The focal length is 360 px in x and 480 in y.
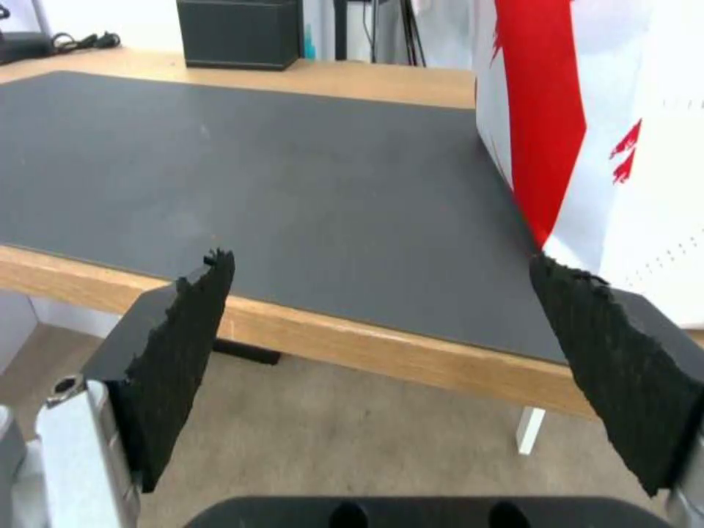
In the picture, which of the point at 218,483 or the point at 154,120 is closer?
the point at 154,120

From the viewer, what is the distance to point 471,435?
1.127 meters

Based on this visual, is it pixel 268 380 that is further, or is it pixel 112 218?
pixel 268 380

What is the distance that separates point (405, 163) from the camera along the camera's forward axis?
1.346ft

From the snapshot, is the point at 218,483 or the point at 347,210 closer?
the point at 347,210

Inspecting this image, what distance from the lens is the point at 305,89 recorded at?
0.605 metres

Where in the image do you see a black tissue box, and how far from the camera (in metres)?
(239, 32), 0.680 metres

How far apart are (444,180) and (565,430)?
1089mm

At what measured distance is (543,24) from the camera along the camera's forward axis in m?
0.223

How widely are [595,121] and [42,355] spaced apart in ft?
5.848

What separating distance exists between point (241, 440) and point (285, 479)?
18.2cm

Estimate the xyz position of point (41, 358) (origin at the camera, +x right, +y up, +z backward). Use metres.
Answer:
(-1.178, -0.252, -1.349)

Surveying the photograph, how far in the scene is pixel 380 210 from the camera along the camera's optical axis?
336 mm

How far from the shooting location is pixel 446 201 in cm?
35.3

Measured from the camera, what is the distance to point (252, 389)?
4.049ft

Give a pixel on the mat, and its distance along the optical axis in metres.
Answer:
(293,184), 0.367 metres

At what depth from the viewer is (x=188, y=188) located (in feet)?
1.151

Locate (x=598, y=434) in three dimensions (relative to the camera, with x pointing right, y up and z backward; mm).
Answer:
(798, -404, -1165)

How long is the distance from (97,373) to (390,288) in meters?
0.204
